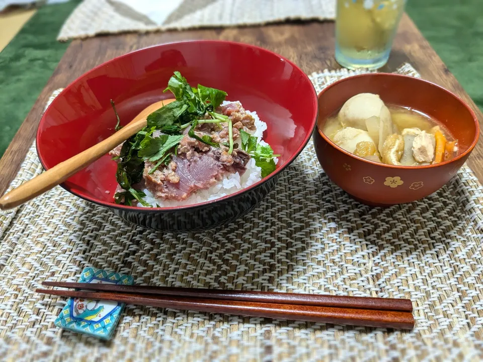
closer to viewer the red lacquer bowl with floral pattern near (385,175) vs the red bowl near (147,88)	red lacquer bowl with floral pattern
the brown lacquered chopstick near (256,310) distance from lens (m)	0.29
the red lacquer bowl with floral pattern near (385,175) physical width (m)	0.11
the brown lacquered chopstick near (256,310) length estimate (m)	0.22
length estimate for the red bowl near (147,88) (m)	0.21
